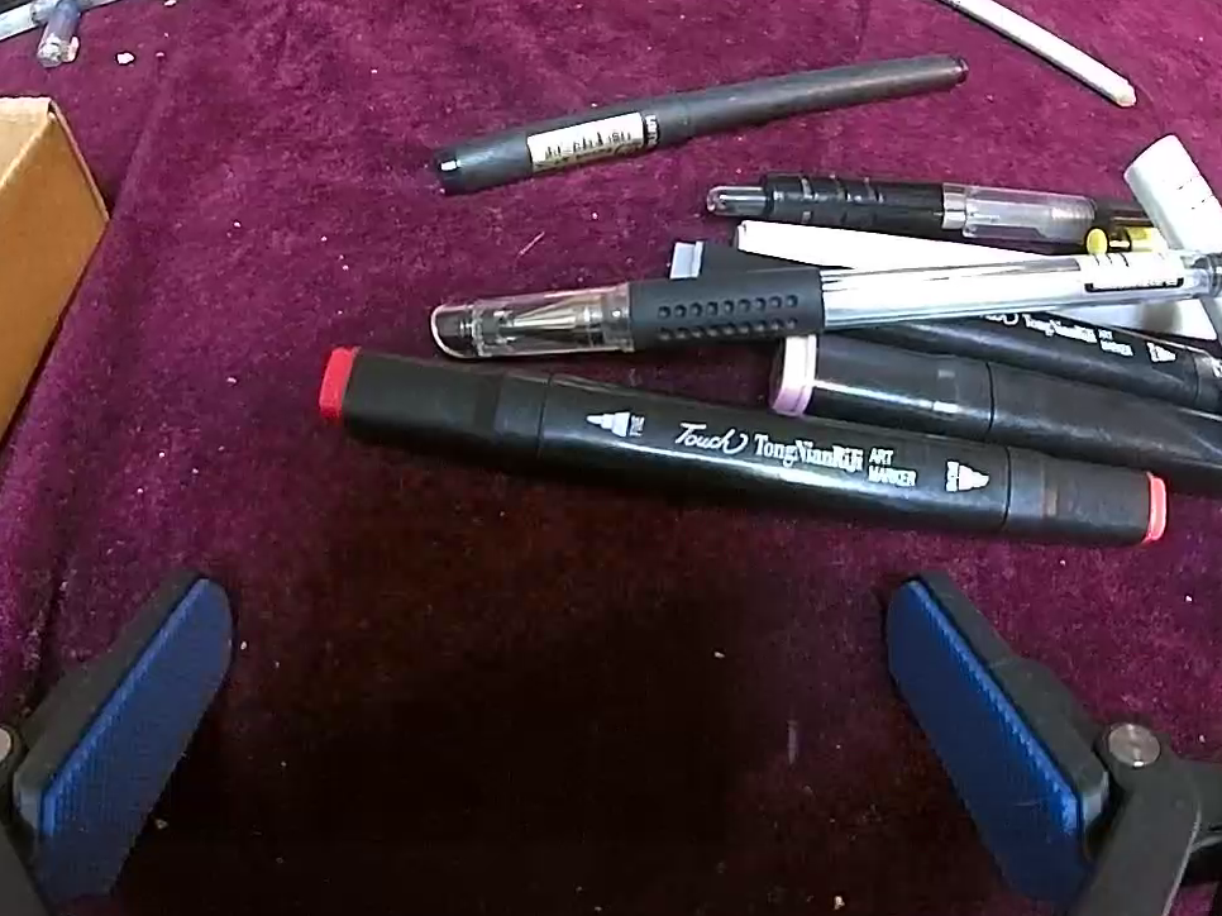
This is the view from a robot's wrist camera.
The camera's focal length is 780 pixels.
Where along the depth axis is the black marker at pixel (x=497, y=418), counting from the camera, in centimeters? 11.4 centimeters
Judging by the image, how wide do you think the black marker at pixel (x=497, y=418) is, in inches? 0.5 inches
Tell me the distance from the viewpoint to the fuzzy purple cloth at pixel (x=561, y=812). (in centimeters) 9.6 centimeters
